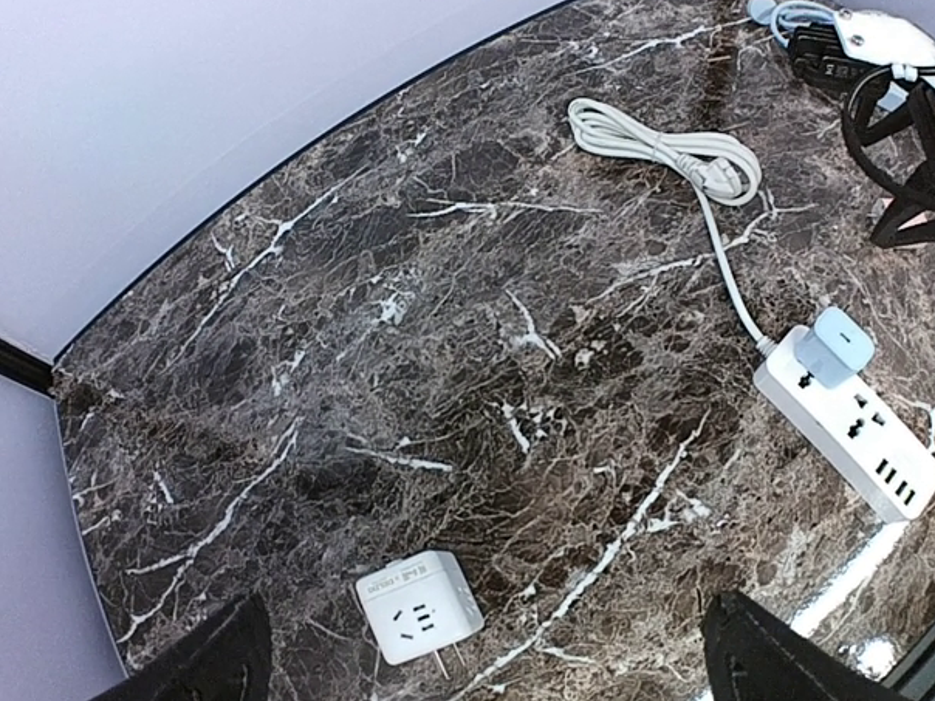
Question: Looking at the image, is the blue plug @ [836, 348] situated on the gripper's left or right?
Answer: right

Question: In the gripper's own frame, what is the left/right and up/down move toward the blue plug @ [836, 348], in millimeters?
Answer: right 212; down 23

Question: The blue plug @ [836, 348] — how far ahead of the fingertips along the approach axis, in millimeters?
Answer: 189

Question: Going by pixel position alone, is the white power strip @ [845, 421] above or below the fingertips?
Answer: above

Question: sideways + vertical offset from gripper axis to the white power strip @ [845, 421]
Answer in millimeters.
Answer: right 238; down 75

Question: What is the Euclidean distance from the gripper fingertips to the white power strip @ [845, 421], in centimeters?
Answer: 31.2

